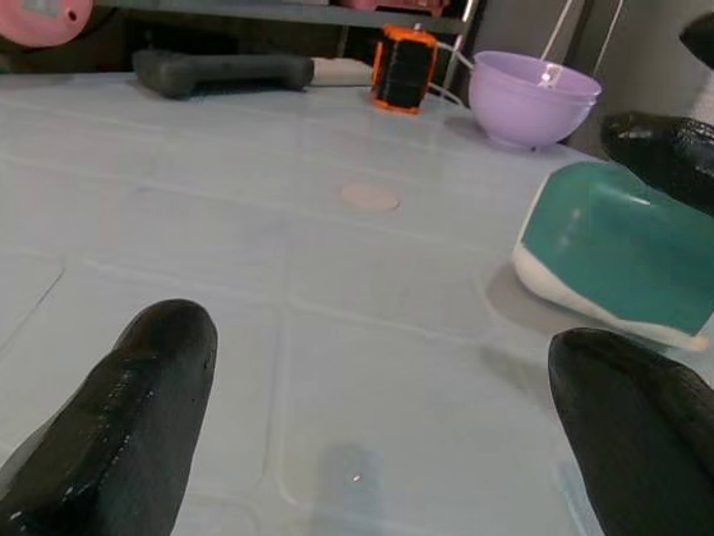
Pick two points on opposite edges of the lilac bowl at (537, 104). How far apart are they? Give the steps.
True span ≈ 13.1 cm
Edges: (470, 91), (588, 114)
Span in pixels = sqrt((588 - 470)^2 + (114 - 91)^2) = 120 px
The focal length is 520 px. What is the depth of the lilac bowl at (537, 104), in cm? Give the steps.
Distance = focal length * true span / span in pixels = 520 * 13.1 / 120 = 56.8 cm
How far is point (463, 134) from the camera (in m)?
0.589
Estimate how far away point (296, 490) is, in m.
0.171
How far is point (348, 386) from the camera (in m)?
0.215
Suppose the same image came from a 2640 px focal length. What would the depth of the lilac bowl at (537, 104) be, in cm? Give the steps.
Distance = focal length * true span / span in pixels = 2640 * 13.1 / 120 = 288.2 cm
